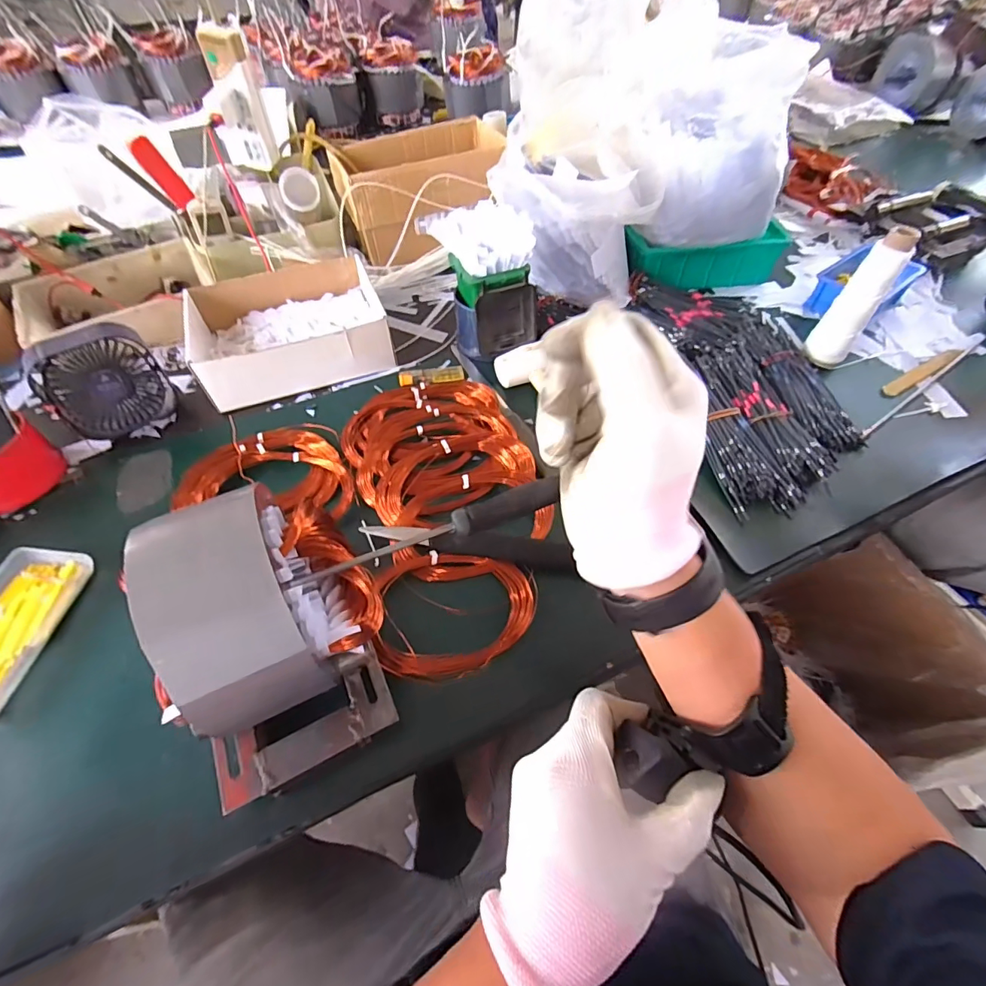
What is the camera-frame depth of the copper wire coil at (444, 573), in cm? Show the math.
Edge pixels: (377, 591), (537, 591)
Physical span parallel to the image plane: about 15.1 cm
Span in the image = 537 - 377 = 160 px
Focal length: about 470 px
Depth = focal length * physical span / span in the image = 470 * 15.1 / 160 = 44.4 cm
